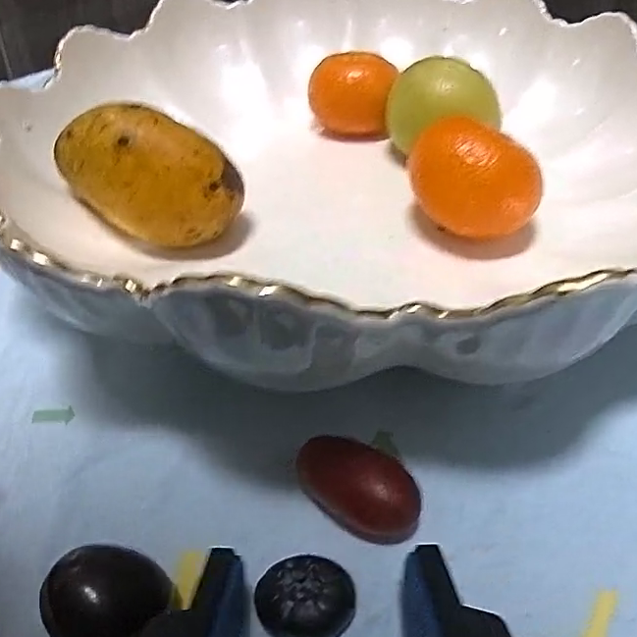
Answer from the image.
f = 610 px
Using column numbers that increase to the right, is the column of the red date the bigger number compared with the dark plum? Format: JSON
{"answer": "yes"}
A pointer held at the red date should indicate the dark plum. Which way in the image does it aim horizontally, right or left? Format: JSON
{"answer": "left"}
